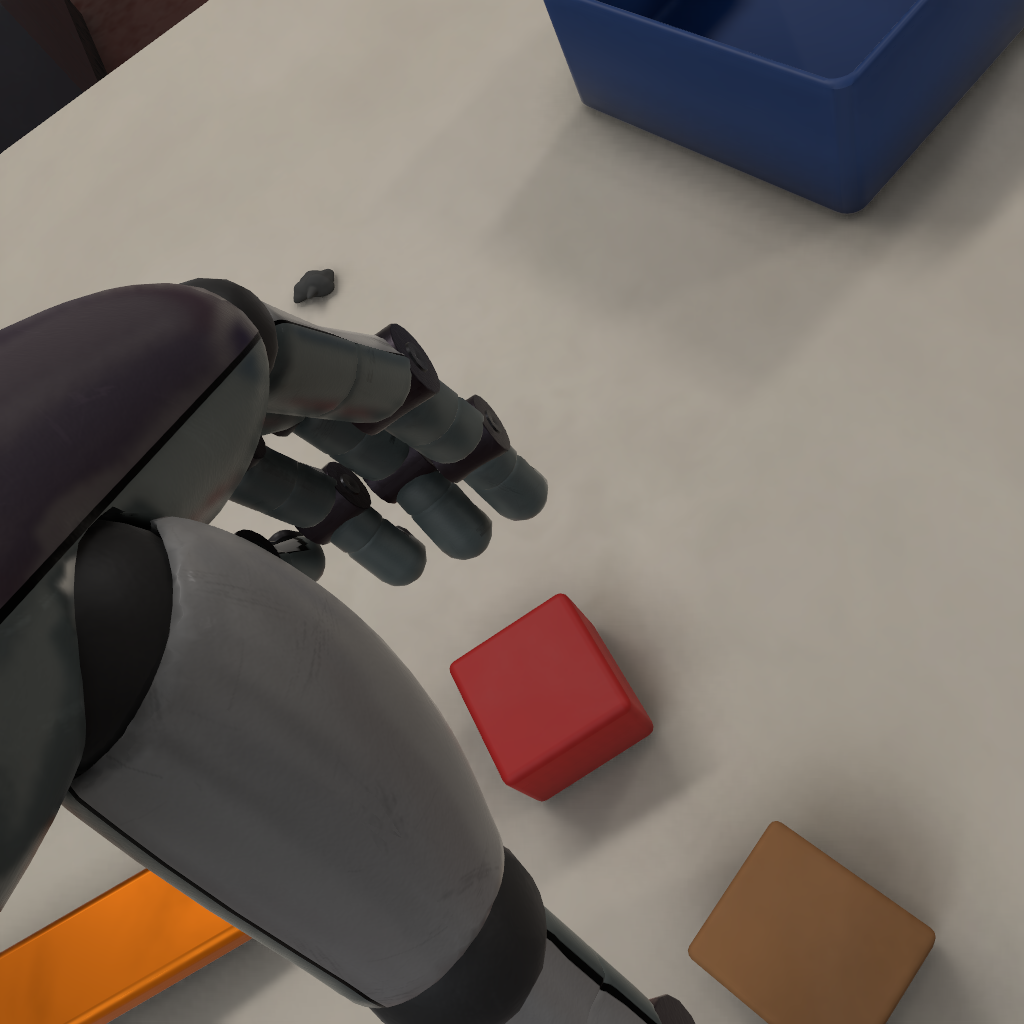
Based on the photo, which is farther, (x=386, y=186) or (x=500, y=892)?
(x=386, y=186)

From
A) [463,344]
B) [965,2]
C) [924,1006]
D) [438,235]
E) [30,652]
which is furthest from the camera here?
[438,235]

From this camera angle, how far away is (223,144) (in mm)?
704

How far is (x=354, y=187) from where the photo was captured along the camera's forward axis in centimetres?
63.0

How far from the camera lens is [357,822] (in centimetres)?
8.7

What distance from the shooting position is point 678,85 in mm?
492

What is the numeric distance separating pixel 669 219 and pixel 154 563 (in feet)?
1.590

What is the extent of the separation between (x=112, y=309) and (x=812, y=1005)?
301 mm

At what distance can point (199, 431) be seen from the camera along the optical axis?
0.328 feet

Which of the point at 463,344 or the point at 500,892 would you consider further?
the point at 463,344

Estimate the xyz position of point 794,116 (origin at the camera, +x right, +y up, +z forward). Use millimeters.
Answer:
(131, 183, 446)

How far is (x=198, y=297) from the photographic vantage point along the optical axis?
11.7 centimetres

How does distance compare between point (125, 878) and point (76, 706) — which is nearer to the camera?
point (76, 706)

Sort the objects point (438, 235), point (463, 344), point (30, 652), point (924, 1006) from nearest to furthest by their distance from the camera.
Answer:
1. point (30, 652)
2. point (924, 1006)
3. point (463, 344)
4. point (438, 235)

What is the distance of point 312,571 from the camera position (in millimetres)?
220

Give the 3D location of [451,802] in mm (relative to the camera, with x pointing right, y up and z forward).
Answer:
(-6, -29, 96)

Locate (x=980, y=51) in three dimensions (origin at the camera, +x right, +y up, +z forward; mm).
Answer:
(229, 225, 471)

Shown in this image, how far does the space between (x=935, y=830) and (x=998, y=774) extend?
3.1 centimetres

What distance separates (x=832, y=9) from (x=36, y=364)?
57.0 cm

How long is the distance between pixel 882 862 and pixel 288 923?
1.068ft

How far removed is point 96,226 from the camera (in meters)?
0.718

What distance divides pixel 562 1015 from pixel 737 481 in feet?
1.161

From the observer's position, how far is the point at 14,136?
1.957 meters
